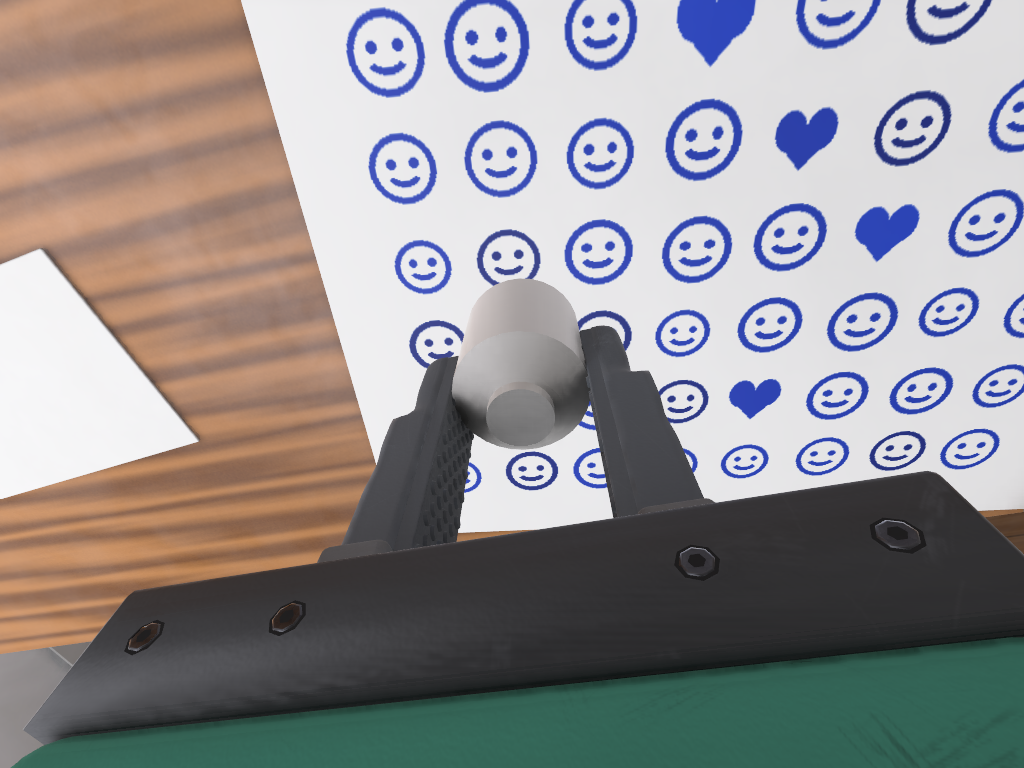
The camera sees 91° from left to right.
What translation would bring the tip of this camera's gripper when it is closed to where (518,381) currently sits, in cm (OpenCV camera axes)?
(-0.3, 0.3, -3.2)

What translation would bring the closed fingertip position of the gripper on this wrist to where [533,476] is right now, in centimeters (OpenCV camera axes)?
(1.3, 7.8, 25.0)

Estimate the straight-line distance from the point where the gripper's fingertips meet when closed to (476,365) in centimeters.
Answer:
3.1

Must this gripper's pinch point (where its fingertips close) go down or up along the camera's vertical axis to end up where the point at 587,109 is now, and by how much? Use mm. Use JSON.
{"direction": "up", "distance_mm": 142}

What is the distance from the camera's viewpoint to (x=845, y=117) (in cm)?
26.7

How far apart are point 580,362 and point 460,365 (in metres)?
0.03

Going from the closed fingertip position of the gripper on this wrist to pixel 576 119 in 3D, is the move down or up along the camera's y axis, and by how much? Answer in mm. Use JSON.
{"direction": "up", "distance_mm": 138}

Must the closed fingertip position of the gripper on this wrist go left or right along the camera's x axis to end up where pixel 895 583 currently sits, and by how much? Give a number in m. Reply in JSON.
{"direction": "right", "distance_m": 0.033}

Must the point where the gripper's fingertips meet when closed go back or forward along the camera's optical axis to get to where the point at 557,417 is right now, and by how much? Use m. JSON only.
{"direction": "back", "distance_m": 0.026}

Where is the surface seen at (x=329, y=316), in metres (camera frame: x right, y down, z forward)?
(-0.122, -0.045, 0.338)

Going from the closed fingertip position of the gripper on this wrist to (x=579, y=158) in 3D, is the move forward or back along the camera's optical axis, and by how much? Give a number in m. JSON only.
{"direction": "forward", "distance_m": 0.128}

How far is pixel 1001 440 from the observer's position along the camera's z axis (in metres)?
0.37

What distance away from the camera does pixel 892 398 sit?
1.172 ft

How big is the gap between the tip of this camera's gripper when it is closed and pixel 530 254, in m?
0.17

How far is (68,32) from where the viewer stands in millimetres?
259

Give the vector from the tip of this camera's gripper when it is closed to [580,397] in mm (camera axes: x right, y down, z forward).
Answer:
(13, 7, -24)

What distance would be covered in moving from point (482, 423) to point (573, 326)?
0.04 metres

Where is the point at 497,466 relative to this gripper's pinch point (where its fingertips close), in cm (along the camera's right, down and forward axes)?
(-1.6, 6.9, 24.6)

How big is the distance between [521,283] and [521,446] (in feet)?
0.16

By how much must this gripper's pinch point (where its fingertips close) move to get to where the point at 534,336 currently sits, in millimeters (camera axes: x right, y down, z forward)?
(1, -8, -31)
